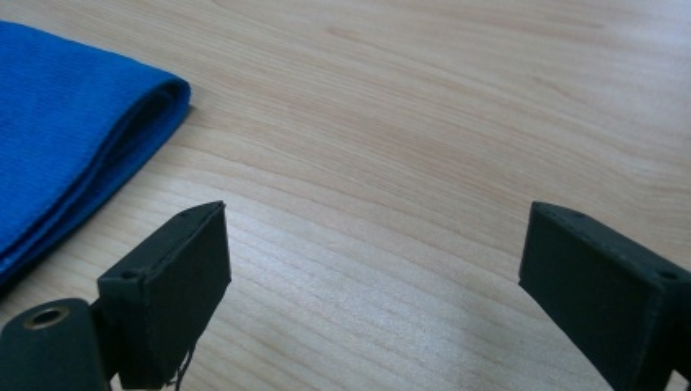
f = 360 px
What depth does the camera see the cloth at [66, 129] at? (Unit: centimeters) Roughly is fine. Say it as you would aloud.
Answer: Fifteen centimetres.
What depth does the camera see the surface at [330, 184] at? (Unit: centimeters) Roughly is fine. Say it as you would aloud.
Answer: Fifteen centimetres.
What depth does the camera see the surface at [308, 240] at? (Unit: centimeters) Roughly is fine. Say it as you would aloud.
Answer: Fourteen centimetres.
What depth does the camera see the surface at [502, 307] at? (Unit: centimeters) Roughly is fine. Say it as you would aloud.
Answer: Twelve centimetres.
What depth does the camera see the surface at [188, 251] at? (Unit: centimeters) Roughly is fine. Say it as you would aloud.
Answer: Seven centimetres.
